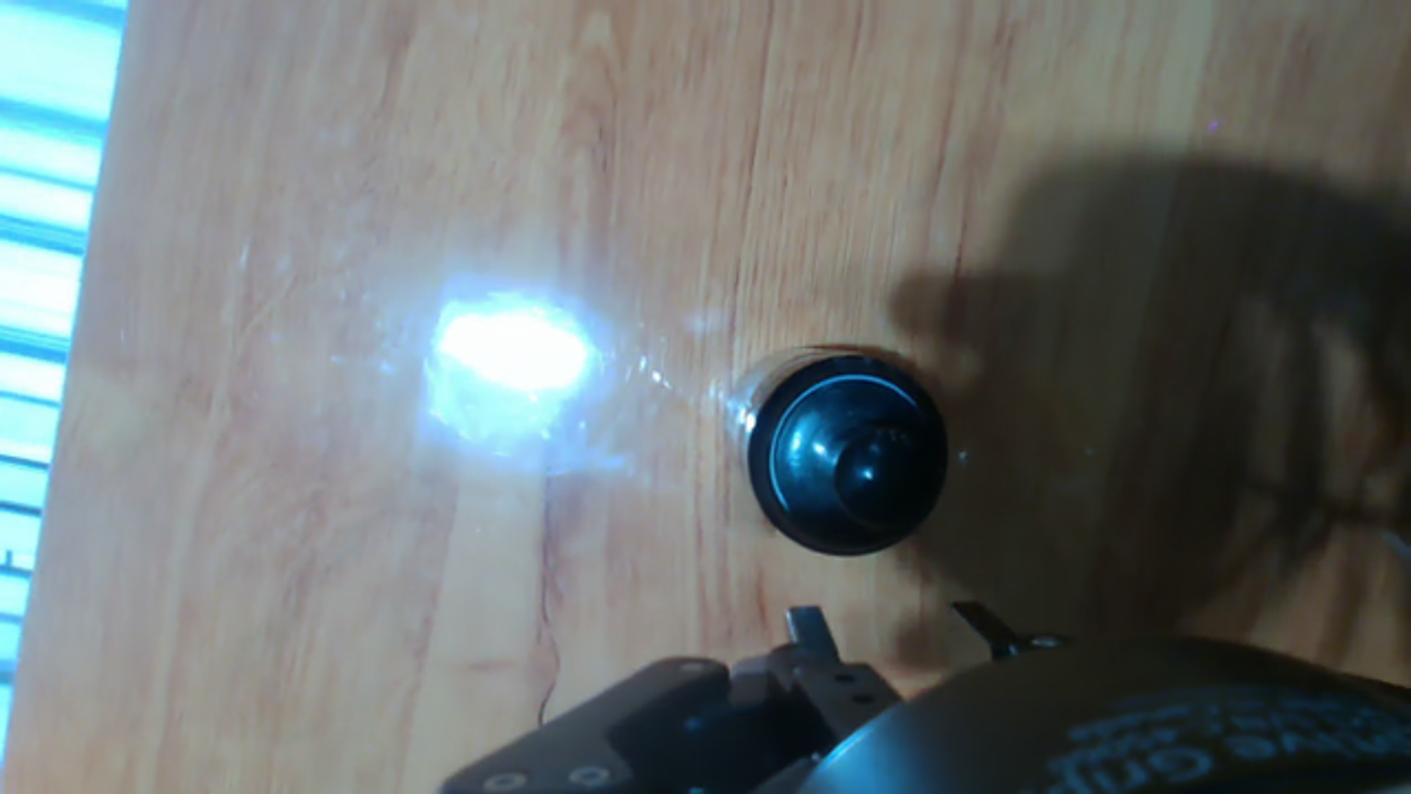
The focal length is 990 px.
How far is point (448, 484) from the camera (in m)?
0.42
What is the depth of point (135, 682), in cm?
42.1
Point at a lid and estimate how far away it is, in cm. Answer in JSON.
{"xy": [845, 453], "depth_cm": 27.8}
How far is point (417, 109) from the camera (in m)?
0.41
